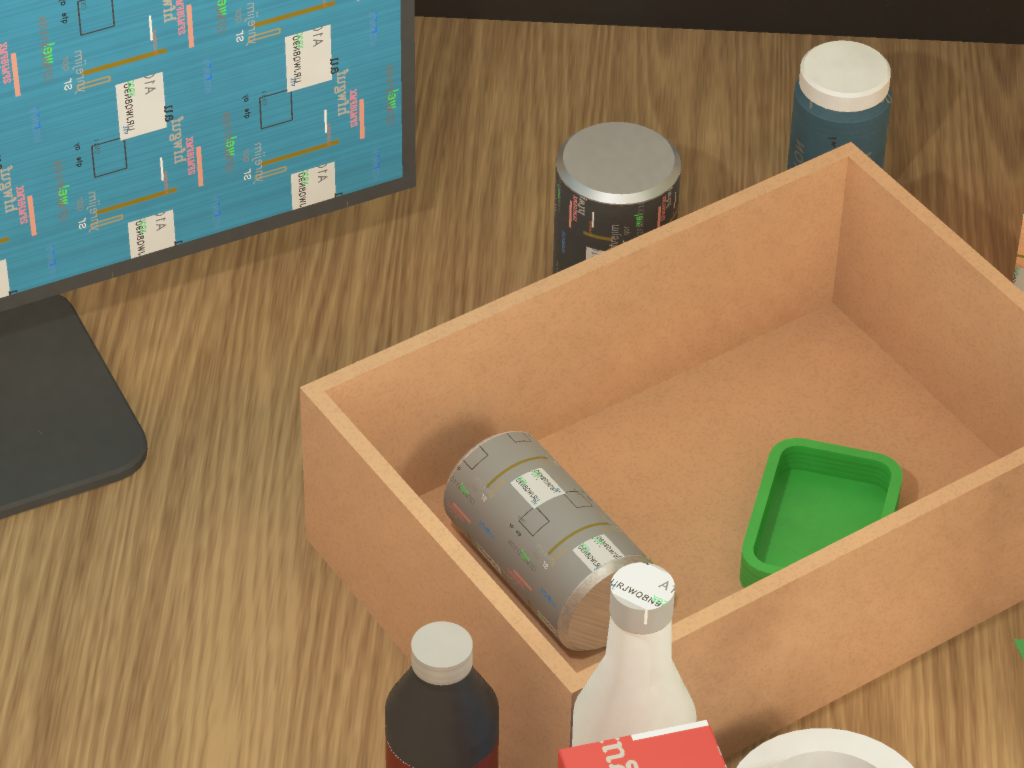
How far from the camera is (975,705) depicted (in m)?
1.80

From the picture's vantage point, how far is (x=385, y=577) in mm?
1802

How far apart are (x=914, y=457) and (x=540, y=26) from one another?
459mm

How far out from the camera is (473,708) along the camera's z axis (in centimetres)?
163.0

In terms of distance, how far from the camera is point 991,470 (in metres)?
1.76

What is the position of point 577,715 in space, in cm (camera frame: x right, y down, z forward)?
(3.2, 16.1, 160.8)

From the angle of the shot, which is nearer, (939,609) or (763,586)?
(763,586)

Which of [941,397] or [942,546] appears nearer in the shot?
[942,546]

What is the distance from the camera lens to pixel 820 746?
171.8cm

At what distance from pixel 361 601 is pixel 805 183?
361mm

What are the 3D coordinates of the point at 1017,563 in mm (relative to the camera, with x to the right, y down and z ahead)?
(279, 99, 1828)

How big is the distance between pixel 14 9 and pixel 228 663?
0.37m

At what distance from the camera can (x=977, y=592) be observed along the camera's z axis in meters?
1.82

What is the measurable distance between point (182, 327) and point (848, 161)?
41.3 centimetres

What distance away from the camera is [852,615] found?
1759 mm

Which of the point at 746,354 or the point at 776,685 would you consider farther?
the point at 746,354

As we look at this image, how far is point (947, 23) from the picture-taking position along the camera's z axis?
220.8 cm
